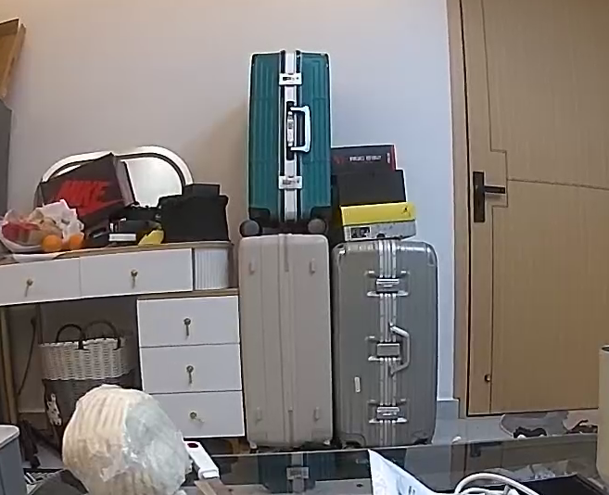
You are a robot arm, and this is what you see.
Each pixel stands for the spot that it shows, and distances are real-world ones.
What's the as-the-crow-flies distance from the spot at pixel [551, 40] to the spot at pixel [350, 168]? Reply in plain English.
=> The distance is about 4.1 ft.
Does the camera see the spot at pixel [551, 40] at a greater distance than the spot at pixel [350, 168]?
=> yes
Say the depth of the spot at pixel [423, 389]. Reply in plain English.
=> About 5.9 ft.
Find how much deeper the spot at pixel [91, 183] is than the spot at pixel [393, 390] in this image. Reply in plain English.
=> The spot at pixel [91, 183] is farther by 1.0 ft.
